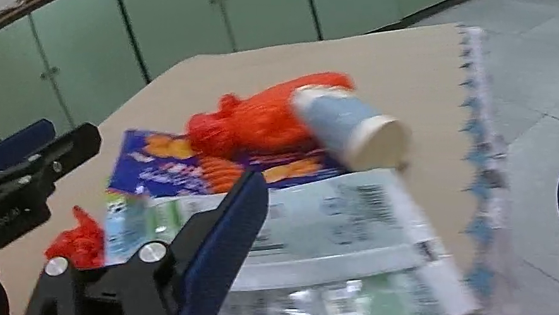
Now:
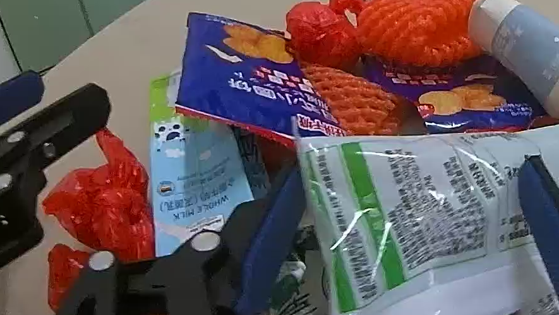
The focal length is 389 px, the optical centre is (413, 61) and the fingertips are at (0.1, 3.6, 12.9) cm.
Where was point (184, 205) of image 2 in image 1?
[122, 246]
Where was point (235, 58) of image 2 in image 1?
[150, 159]
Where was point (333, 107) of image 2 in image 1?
[212, 184]
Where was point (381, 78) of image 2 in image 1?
[245, 161]
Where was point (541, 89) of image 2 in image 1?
[337, 156]
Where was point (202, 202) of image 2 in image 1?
[131, 244]
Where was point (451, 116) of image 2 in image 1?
[276, 183]
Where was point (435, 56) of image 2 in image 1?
[276, 141]
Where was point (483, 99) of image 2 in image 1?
[306, 168]
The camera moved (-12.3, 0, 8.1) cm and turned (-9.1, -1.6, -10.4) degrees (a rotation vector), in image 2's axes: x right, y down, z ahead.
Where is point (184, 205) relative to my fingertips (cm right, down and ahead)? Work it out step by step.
In image 1: (122, 246)
Lens distortion: too large to triangulate
Depth ~ 13.2 cm
Right of the camera ~ -9.4 cm
Down from the camera ~ 5.9 cm
Offset = (right, down, depth) - fingertips = (-9.4, 5.9, 13.2) - (0.1, 3.6, 12.9) = (-9.5, 2.3, 0.3) cm
Between the fingers? no
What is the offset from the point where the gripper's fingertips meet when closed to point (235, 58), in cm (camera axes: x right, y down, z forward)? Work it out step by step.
In image 1: (150, 159)
Lens distortion: too large to triangulate
Depth ~ 18.8 cm
Right of the camera ~ -9.3 cm
Down from the camera ~ -0.1 cm
Offset = (right, down, depth) - fingertips = (-9.3, -0.1, 18.8) - (0.1, 3.6, 12.9) = (-9.4, -3.7, 5.9) cm
Between the fingers? no
